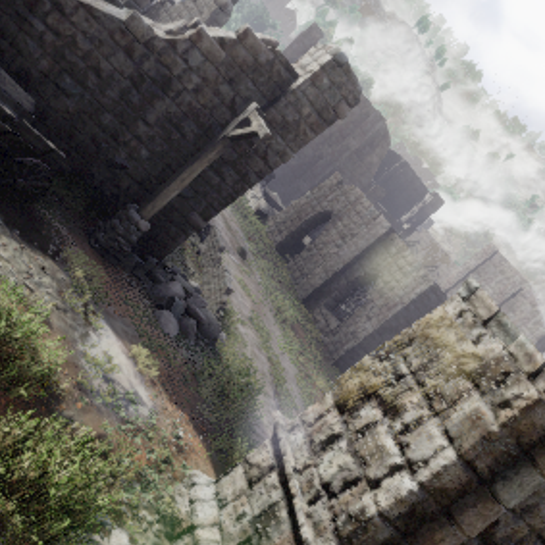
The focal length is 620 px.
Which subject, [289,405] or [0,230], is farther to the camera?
[289,405]

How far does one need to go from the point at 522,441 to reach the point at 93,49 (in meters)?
12.0

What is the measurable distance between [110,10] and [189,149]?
332 centimetres

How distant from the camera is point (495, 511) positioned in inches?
285

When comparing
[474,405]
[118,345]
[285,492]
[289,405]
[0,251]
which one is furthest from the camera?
[289,405]

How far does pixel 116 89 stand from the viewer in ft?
48.8

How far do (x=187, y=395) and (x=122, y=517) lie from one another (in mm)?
4240

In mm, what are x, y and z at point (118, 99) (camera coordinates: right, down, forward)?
(-3387, -3834, 14978)

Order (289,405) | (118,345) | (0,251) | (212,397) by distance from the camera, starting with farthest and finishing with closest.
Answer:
1. (289,405)
2. (212,397)
3. (118,345)
4. (0,251)

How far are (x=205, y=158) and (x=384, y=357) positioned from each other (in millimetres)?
6944

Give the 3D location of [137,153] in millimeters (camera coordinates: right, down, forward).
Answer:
(-3145, -2784, 15713)

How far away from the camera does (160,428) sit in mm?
11052

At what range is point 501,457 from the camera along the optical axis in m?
7.16

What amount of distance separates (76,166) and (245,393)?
265 inches

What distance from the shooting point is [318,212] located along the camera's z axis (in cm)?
3522

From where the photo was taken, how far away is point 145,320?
1364 centimetres

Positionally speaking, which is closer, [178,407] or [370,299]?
[178,407]

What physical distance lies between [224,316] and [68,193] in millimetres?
5819

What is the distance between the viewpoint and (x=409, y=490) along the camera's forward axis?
7.23 m

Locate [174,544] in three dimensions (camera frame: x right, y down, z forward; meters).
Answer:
(-1.48, 4.18, 9.29)

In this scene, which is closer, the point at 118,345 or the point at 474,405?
the point at 474,405

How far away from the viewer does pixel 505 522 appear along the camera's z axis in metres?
7.79

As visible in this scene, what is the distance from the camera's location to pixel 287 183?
2350 inches
